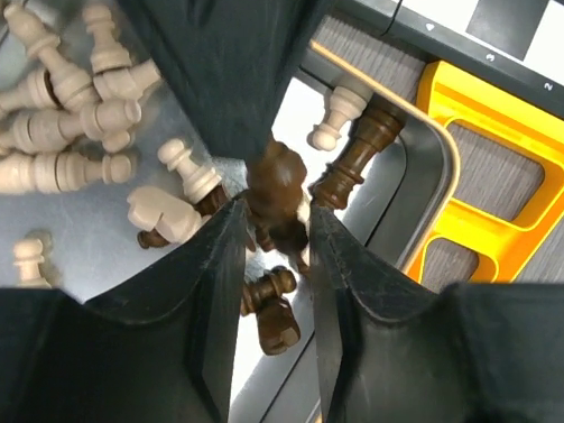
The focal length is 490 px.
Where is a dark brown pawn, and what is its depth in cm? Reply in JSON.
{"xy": [278, 328], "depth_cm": 19.0}
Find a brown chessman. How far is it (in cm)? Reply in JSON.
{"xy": [377, 126], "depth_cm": 20.9}
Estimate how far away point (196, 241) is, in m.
0.110
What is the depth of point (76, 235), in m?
0.211
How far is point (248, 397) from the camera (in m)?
0.225
